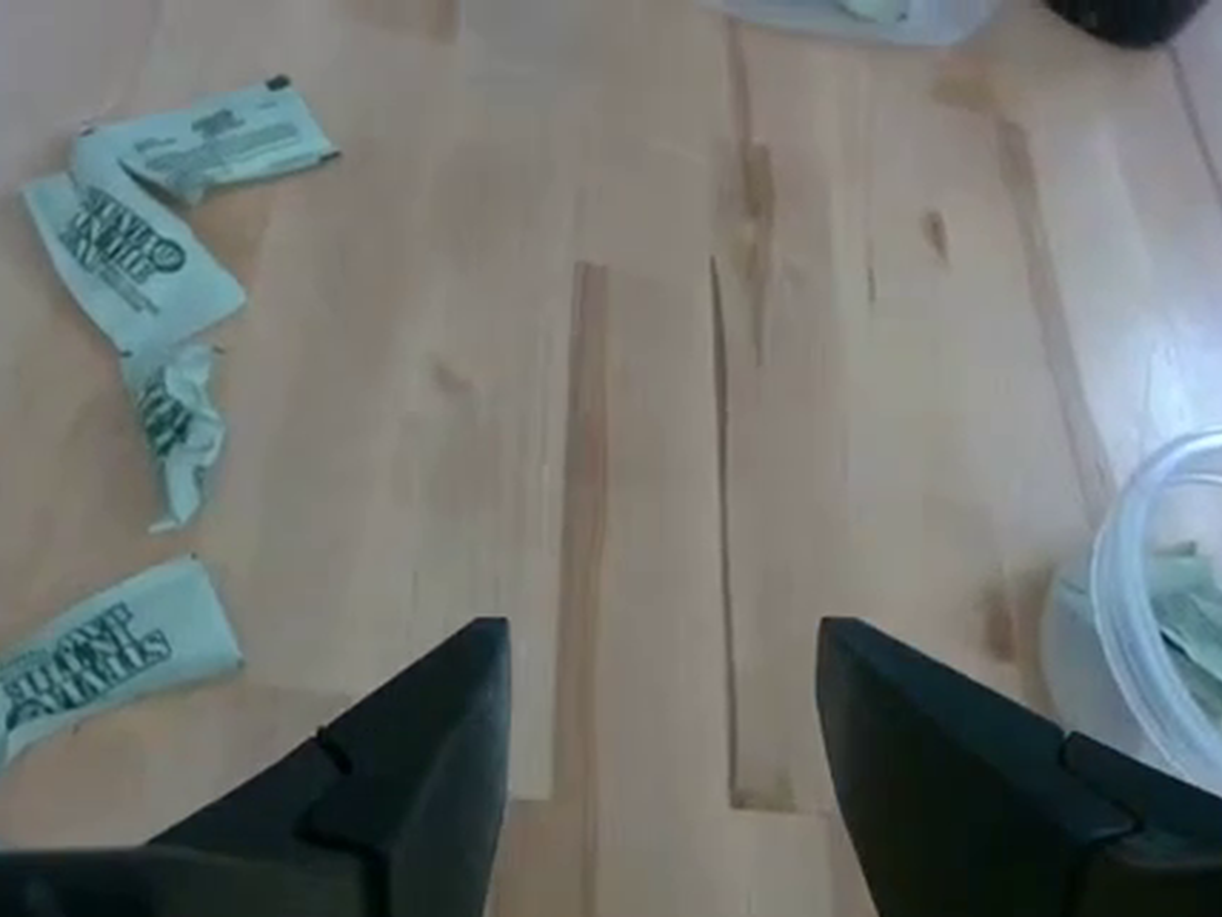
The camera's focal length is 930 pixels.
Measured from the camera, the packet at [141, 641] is 7.8 in away.
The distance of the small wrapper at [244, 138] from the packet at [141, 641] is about 5.8 in.
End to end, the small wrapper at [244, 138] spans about 2.1 in.
